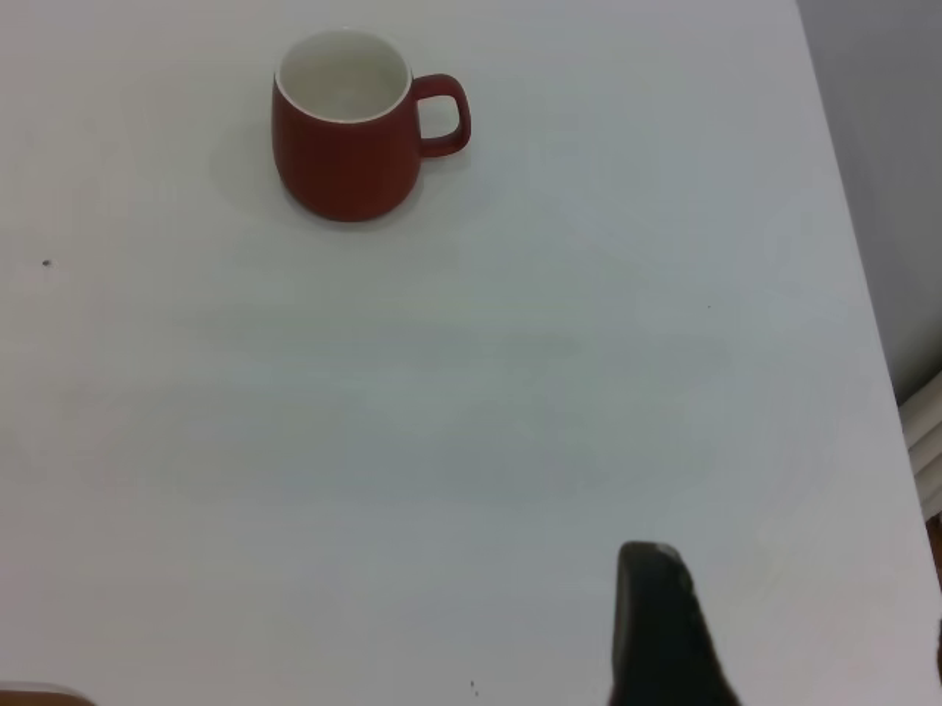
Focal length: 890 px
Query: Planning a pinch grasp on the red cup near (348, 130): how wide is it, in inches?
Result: 4 in.
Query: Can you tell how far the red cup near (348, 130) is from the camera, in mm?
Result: 523 mm.
